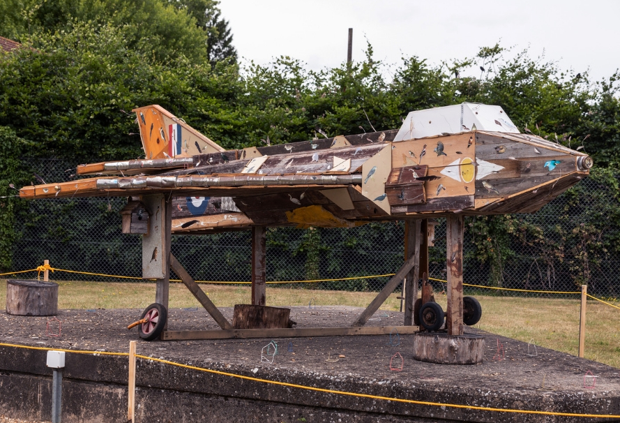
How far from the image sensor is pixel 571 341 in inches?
397

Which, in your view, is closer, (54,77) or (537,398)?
(537,398)

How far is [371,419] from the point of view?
5.17m

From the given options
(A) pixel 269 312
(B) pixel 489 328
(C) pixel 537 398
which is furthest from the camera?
(B) pixel 489 328

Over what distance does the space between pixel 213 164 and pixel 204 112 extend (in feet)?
26.2

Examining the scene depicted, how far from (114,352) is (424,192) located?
127 inches

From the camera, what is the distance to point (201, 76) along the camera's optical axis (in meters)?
17.4

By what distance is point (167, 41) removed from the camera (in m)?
30.5

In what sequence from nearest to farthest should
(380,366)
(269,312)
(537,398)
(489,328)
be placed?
(537,398) → (380,366) → (269,312) → (489,328)

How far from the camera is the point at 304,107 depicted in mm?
16401

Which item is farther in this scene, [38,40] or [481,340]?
[38,40]

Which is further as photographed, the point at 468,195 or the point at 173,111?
the point at 173,111

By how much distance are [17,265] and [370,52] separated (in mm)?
9858

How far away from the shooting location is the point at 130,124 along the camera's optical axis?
15.5 meters

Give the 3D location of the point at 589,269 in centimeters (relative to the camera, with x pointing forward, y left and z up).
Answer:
(1467, -608, -125)

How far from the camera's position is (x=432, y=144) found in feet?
21.3

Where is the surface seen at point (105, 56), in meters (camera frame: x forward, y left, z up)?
(16.85, 5.09, 3.87)

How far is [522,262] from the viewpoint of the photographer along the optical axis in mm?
14936

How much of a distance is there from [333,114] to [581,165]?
10.3 metres

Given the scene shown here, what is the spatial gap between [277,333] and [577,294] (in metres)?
10.1

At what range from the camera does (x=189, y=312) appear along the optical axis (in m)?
10.7

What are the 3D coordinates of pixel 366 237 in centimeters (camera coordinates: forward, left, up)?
(1519, -127, -59)

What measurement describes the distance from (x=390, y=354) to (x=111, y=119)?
1100 centimetres
